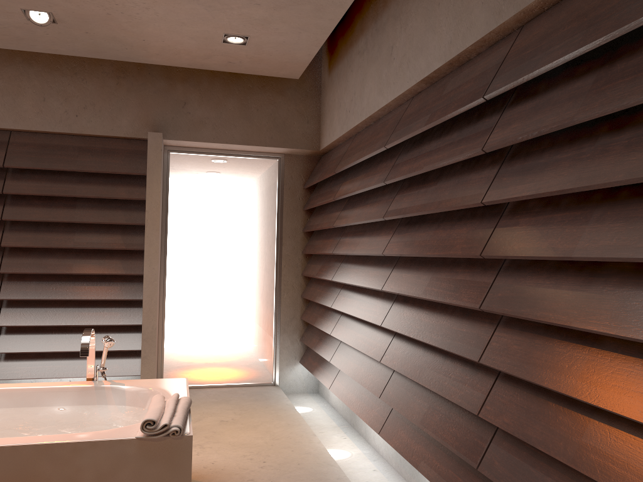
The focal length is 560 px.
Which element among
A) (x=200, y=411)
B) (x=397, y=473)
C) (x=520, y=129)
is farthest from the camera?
(x=200, y=411)

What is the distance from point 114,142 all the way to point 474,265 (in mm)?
3161

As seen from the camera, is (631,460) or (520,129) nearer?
(631,460)

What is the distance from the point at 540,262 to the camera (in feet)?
5.94

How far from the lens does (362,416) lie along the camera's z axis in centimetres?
319

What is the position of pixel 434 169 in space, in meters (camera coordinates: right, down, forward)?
(0.54, -0.34, 2.64)

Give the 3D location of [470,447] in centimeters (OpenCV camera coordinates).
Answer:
(55, 77, 207)

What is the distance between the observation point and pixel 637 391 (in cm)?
134

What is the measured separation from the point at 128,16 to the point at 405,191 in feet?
6.30

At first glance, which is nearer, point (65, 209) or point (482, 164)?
point (482, 164)

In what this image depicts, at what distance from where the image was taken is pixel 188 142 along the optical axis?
4403 mm

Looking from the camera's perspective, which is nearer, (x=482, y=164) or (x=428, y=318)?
(x=482, y=164)

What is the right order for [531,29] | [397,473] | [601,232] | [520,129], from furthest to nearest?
[397,473] > [531,29] > [520,129] > [601,232]

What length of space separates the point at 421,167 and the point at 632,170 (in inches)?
48.0

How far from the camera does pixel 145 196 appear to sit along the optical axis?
4220 millimetres

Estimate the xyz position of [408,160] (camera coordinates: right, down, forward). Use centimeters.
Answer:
(43, -40, 276)

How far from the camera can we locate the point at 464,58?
2.40m

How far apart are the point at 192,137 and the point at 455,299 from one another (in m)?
2.88

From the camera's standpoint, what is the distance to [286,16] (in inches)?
126

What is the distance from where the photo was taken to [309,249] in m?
4.61

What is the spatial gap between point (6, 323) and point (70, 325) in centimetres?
42

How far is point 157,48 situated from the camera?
374 centimetres

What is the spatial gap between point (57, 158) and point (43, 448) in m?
2.82
